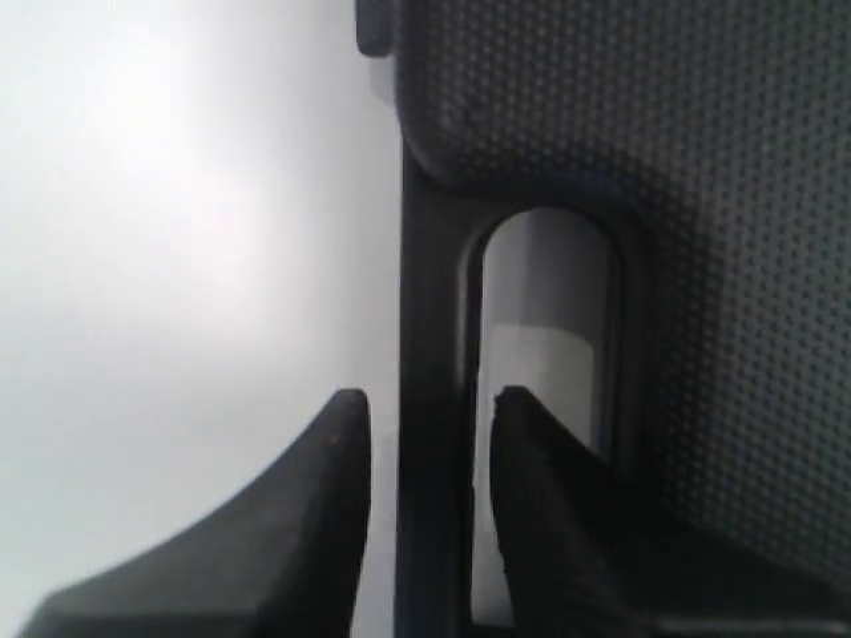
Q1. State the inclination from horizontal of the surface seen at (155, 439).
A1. about 0°

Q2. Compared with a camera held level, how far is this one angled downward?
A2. about 76°

